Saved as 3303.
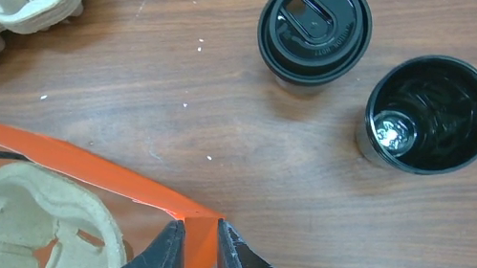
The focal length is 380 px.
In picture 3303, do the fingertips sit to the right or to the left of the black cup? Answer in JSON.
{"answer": "left"}
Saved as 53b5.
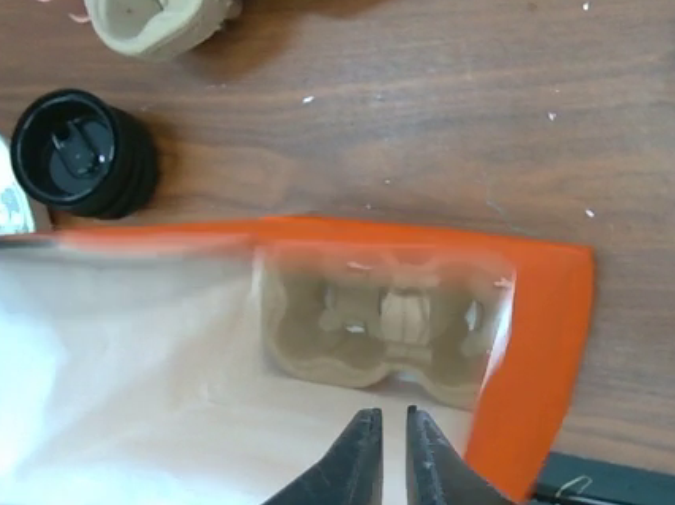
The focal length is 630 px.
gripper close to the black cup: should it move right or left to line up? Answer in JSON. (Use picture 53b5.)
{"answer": "left"}
